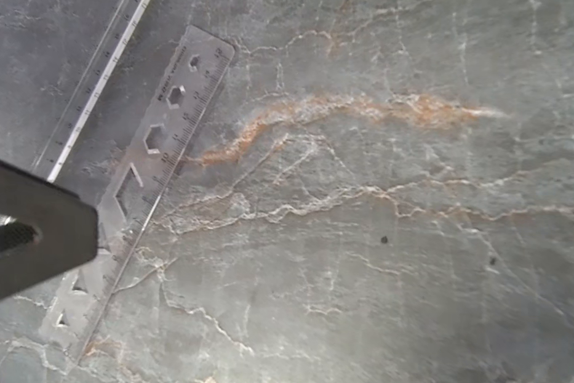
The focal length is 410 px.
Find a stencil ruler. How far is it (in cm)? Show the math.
Pixel: (203, 55)
Edges: (58, 343), (212, 35)
Size in the image = √((212 - 58)² + (343 - 35)²) = 344 px
Actual size ≈ 15.6 cm
Depth = focal length · actual size / size in the image = 410 · 15.6 / 344 = 18.6 cm
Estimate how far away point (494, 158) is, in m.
0.139
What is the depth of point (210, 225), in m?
0.178
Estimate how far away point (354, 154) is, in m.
0.158
